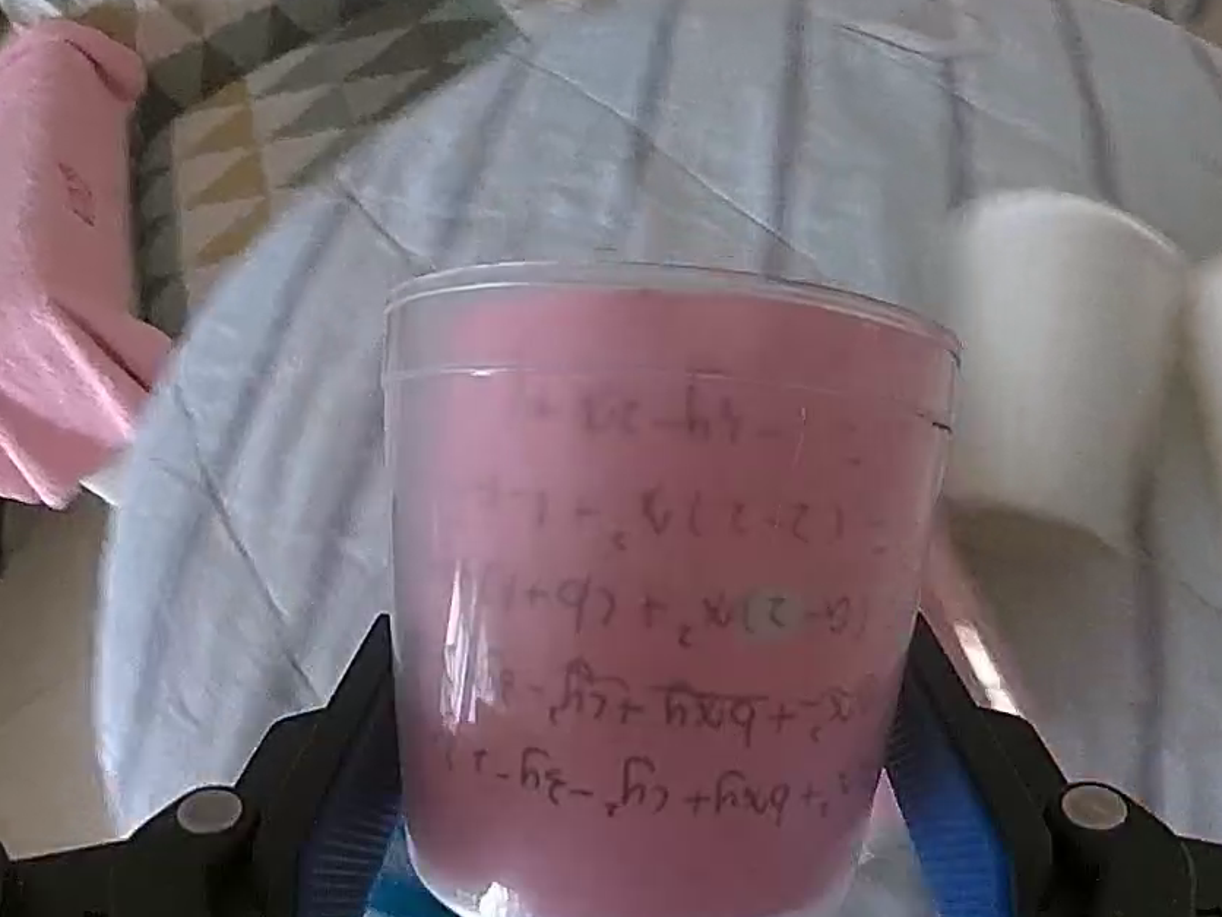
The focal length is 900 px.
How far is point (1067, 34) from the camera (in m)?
0.358
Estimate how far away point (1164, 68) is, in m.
0.339
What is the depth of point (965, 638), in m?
0.184
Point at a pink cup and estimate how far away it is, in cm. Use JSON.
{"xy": [667, 489], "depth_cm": 8.0}
